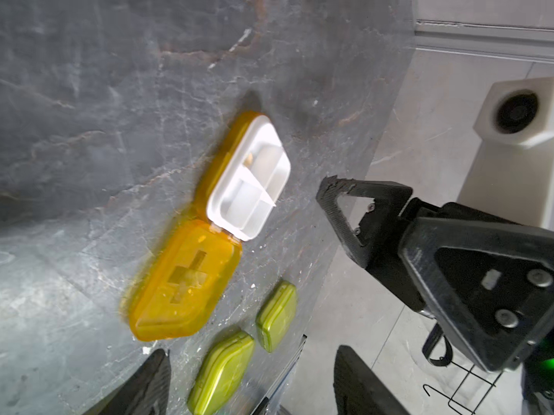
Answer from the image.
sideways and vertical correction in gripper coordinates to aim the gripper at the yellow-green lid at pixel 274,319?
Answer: Right: 27 mm, down: 155 mm.
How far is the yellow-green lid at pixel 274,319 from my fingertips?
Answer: Roughly 229 mm.
